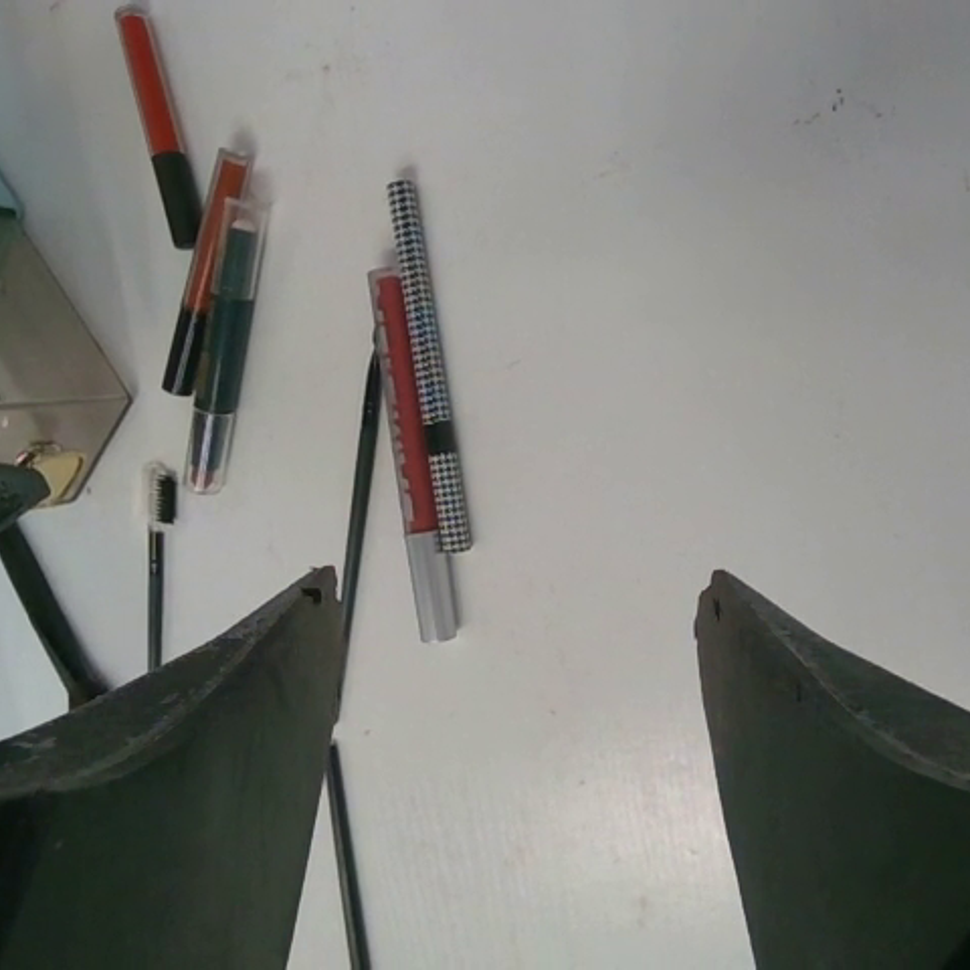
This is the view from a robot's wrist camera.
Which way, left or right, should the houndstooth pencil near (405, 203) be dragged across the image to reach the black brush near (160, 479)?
left
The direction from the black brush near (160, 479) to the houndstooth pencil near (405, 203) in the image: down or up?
up
